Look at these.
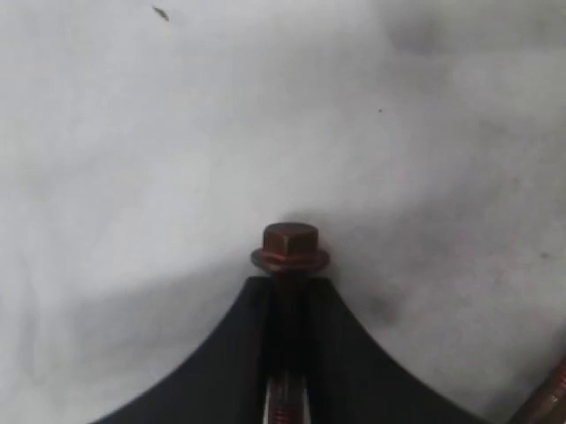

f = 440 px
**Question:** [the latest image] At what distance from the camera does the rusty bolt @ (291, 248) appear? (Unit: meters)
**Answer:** About 0.105 metres.

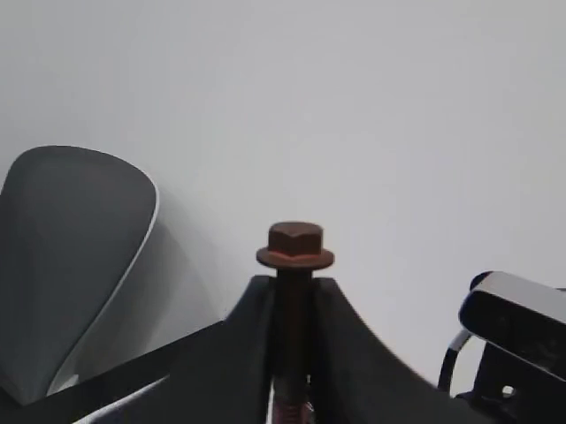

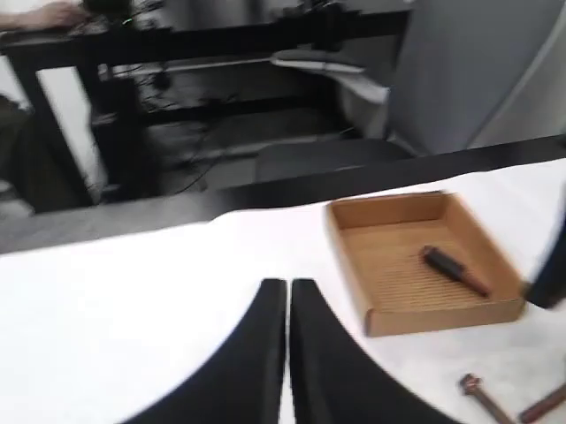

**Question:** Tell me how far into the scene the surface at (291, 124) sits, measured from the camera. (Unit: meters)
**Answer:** I'd say 2.104 metres.

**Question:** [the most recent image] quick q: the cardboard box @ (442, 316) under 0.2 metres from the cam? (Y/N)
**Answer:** N

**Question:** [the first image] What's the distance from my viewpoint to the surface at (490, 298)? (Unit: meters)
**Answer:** Depth: 0.123 metres.

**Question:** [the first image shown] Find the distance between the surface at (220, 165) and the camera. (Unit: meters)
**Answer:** The depth is 0.122 metres.

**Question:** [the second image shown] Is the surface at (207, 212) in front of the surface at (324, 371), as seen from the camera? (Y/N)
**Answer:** N

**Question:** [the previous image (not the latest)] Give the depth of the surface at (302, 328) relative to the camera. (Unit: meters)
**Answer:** It's roughly 0.103 metres from the lens.

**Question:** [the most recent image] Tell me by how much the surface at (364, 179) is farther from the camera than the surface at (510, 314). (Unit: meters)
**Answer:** I'd say 0.198 metres.

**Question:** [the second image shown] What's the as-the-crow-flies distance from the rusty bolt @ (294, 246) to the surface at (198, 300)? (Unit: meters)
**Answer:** They're about 0.858 metres apart.

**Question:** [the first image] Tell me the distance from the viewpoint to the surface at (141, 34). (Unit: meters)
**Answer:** It's about 0.120 metres away.

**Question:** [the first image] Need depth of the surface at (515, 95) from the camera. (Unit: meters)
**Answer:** Somewhere near 0.120 metres.

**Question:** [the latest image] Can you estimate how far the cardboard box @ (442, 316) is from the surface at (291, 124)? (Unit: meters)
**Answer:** Roughly 1.777 metres in a straight line.

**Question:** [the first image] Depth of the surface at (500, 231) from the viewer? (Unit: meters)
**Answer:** Around 0.122 metres.

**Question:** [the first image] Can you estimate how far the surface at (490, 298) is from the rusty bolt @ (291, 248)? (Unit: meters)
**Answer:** About 0.061 metres apart.

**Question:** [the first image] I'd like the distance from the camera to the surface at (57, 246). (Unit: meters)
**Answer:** 0.124 metres from the camera.

